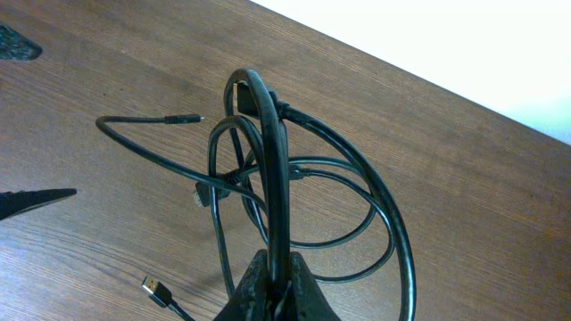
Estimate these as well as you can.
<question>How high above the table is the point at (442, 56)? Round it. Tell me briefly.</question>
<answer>The point at (442, 56) is 6 centimetres above the table.</answer>
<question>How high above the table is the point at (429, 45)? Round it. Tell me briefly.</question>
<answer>The point at (429, 45) is 6 centimetres above the table.</answer>
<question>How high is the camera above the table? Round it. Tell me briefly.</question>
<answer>The camera is 39 centimetres above the table.</answer>
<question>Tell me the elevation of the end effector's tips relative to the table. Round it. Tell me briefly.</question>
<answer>The fingertips are 29 centimetres off the table.</answer>
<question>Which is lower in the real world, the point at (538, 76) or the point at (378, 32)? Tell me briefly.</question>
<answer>Of the point at (538, 76) and the point at (378, 32), the point at (378, 32) is lower.</answer>
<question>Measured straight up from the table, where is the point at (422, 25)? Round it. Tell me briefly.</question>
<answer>Measured up from the table, the point at (422, 25) is at 9 centimetres.</answer>
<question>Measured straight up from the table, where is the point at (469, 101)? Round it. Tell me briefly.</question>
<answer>Relative to the table, the height of the point at (469, 101) is 0 centimetres.</answer>
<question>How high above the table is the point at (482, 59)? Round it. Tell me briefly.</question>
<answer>Measured up from the table, the point at (482, 59) is at 8 centimetres.</answer>
